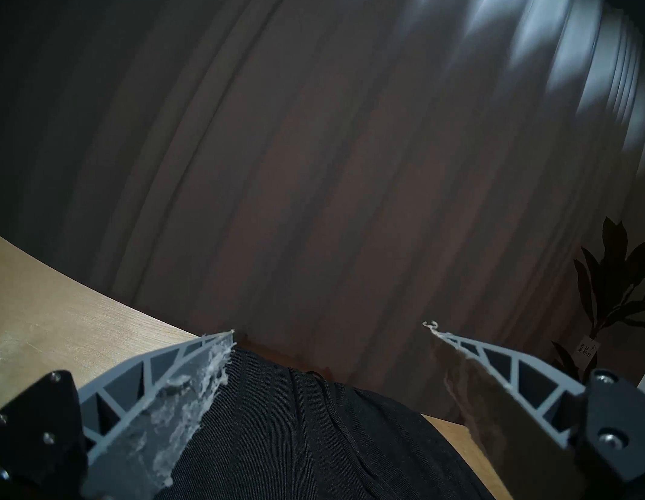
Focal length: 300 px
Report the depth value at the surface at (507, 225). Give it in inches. 43.8 in
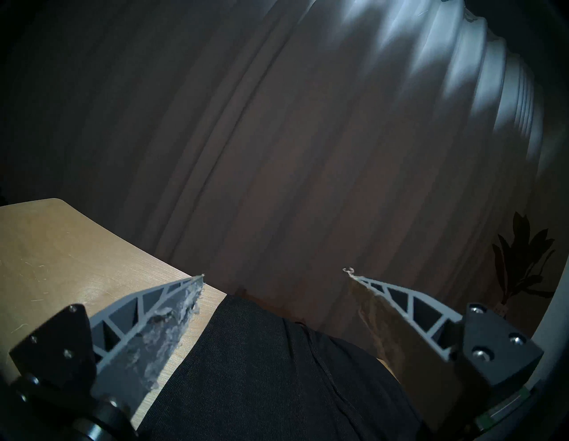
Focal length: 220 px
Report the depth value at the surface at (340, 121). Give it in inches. 40.4 in
